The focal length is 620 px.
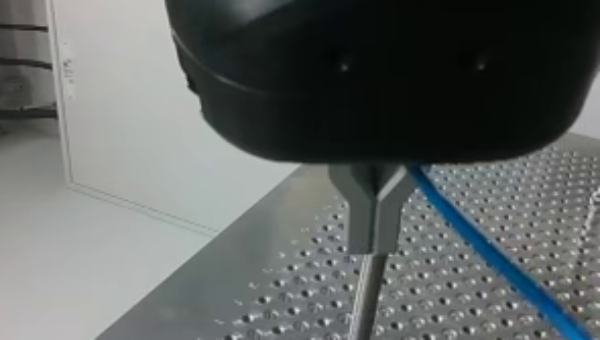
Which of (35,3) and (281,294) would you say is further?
(35,3)

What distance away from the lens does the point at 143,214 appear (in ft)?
5.56

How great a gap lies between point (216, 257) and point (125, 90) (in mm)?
1230

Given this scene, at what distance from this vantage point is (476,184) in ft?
1.80

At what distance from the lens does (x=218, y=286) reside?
15.13 inches

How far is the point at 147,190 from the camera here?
1660 mm

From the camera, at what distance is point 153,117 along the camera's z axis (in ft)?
5.09

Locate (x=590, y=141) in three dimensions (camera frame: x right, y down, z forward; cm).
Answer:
(32.1, -3.1, 67.4)

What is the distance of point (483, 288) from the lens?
408 mm

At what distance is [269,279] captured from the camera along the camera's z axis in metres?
0.40

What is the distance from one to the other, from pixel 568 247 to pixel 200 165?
1178 mm

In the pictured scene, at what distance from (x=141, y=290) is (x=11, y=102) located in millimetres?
923

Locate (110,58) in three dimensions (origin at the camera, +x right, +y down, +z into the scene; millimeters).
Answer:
(-454, -267, 1534)

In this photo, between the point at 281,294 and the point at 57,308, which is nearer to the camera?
the point at 281,294

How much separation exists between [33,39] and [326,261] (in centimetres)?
173.0

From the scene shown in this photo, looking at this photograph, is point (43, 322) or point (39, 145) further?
point (39, 145)

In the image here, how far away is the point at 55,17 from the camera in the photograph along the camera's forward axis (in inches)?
61.22

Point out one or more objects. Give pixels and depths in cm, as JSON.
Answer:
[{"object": "post", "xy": [361, 322], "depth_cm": 30.4}]
